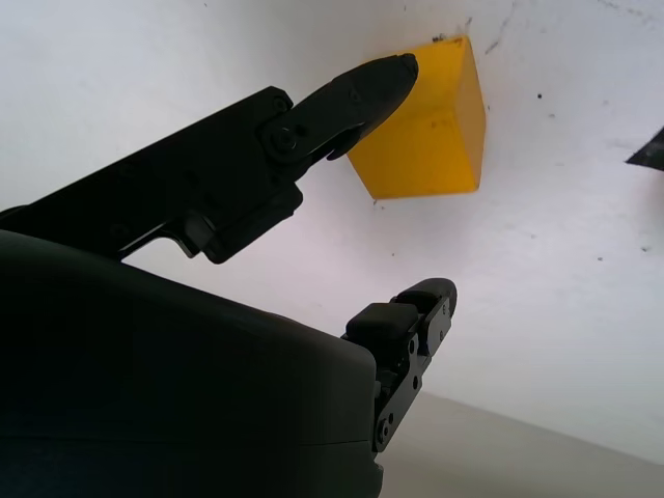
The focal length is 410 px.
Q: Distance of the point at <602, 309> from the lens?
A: About 30.9 cm
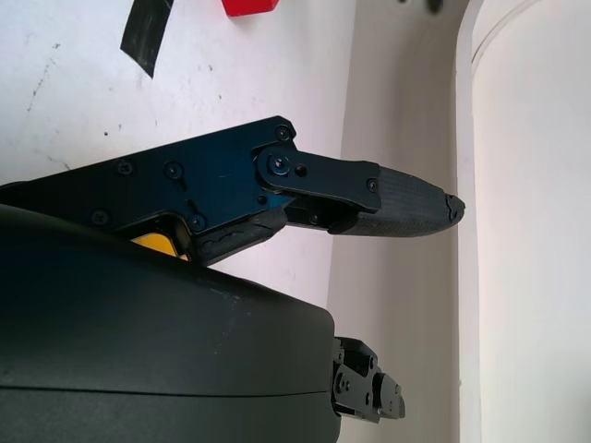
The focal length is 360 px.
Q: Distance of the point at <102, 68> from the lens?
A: About 20.2 cm
